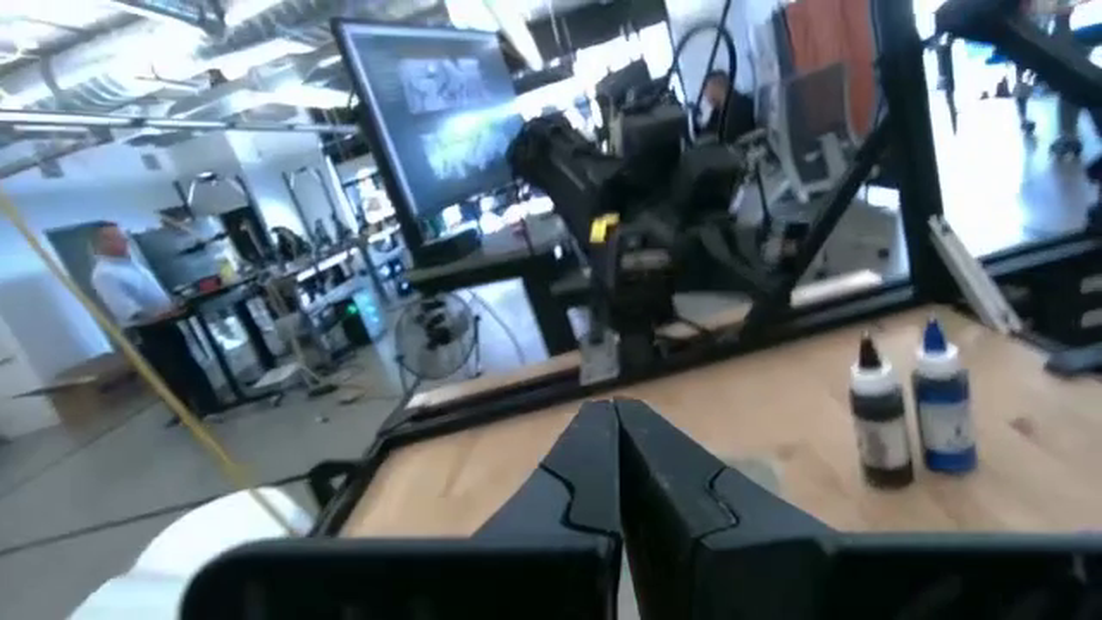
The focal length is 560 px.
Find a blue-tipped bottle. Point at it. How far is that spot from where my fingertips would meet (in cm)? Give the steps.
Where the fingertips would meet: at (606, 413), depth ≈ 11.0 cm
Blue-tipped bottle: at (942, 402), depth ≈ 39.1 cm
Forward = object depth − fingertip depth = 39.1 − 11.0 = 28.1 cm
Right of the fingertips ≈ 26.4 cm
Down from the fingertips ≈ 4.2 cm
Straight-line distance = √(forward² + right² + down²) = √(28.1² + 26.4² + 4.2²) = 38.8 cm
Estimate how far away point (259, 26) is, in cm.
471.3
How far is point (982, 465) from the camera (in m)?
0.410
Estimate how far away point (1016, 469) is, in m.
0.396
